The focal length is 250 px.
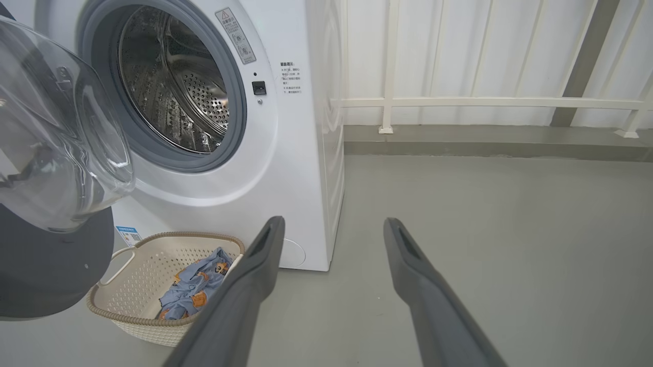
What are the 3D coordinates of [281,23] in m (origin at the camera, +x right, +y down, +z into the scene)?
(-0.058, -0.218, 0.342)

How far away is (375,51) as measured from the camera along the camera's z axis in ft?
3.55

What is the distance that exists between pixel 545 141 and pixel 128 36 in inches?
58.10

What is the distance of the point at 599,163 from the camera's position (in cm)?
97.9

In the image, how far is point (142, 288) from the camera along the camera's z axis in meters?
0.57

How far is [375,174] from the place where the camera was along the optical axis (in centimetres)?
104.4

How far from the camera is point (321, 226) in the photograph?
0.52 metres

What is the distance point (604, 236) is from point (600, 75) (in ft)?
2.65

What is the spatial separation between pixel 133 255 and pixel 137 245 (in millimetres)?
21

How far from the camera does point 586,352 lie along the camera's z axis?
0.42 m

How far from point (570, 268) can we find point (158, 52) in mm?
1154

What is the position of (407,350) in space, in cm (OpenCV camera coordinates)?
(15.6, 31.2, 46.2)

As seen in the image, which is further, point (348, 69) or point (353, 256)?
point (348, 69)

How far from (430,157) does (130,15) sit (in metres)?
1.11

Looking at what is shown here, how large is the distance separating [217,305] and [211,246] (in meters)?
0.60

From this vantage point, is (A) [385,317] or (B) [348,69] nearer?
(A) [385,317]

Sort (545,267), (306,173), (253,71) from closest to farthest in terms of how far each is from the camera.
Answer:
1. (253,71)
2. (306,173)
3. (545,267)

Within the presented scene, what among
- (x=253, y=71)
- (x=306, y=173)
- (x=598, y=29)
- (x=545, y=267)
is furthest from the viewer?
(x=598, y=29)

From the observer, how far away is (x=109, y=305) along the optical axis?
1.619 feet

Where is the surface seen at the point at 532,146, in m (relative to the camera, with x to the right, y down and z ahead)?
(0.891, -0.157, 1.052)

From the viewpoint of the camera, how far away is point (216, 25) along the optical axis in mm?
371

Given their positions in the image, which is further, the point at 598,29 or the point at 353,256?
the point at 598,29

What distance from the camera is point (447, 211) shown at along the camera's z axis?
31.75 inches
